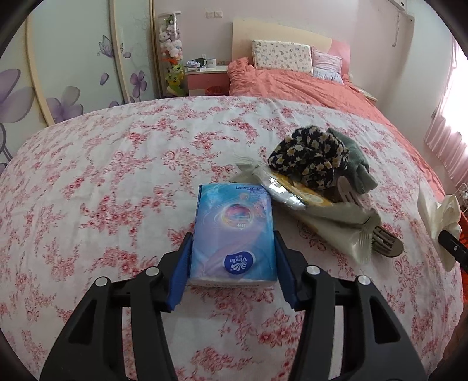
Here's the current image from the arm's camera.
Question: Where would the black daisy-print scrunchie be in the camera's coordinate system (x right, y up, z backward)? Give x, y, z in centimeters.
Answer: (7.4, 3.5, -15.7)

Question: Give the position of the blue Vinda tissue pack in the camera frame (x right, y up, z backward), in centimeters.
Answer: (0.0, -3.3, -10.5)

